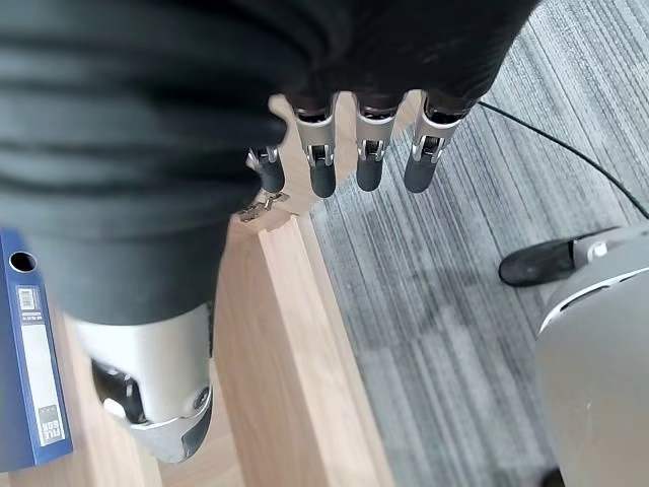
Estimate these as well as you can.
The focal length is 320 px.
<question>Give the 3D distance separating pixel 465,184 and pixel 162,169.</question>
<answer>66.0 cm</answer>
<question>Tell me which of pixel 181,437 and pixel 380,258 sits nearer to the lens.</question>
<answer>pixel 181,437</answer>
<question>So how far away from us is pixel 617,217 in this picture?</question>
<answer>51.0 cm</answer>
<question>is pixel 162,169 behind pixel 278,296 depth-wise
Answer yes or no.</question>
<answer>no</answer>
<question>distance from camera to pixel 470,139?</question>
<answer>61.4 cm</answer>
<question>Need depth of pixel 465,184 from the camera.</question>
<answer>61.2 cm</answer>
<question>In three-dimensional space, how far apart are pixel 181,437 and pixel 617,217?</question>
<answer>68.8 cm</answer>
